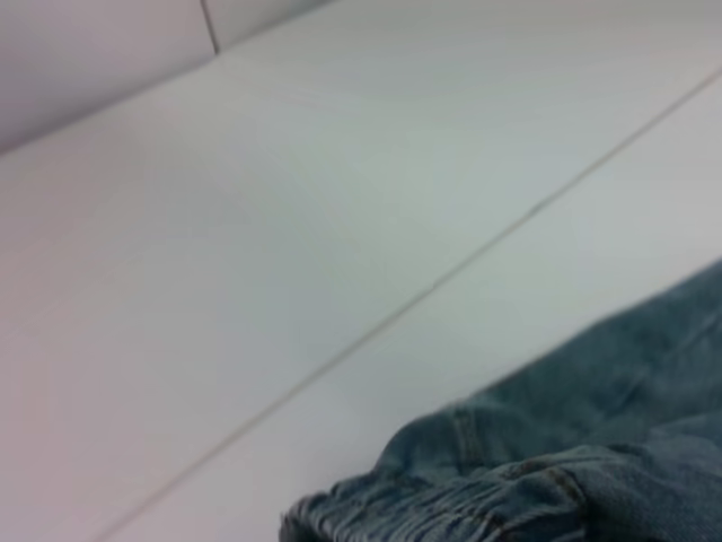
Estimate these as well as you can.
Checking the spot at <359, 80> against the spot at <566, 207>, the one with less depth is the spot at <566, 207>.
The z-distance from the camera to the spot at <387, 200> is 22.4 in.
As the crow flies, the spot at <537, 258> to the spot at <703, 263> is 4.1 in.
